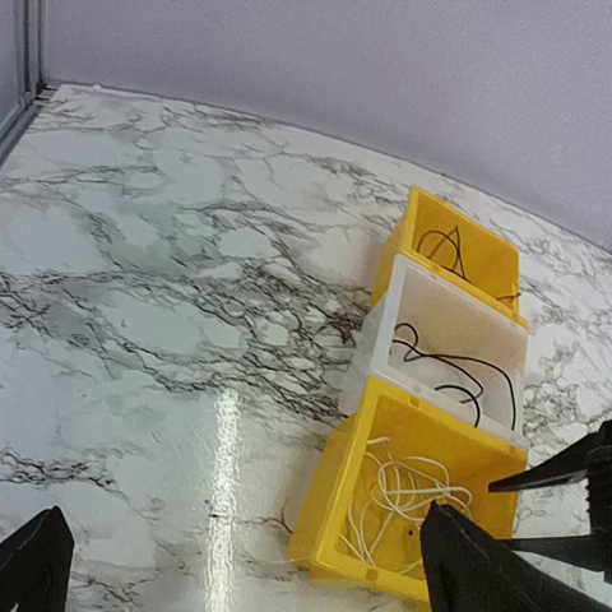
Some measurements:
Scanning sideways across the image, starting from which edge, right or left, would the yellow plastic bin at pixel x=422, y=430 turn up sooner?
Right.
To set a sponge in the same half of the image as the part of the white translucent bin at pixel x=454, y=324, should the robot put it in the left or right half?
Right.
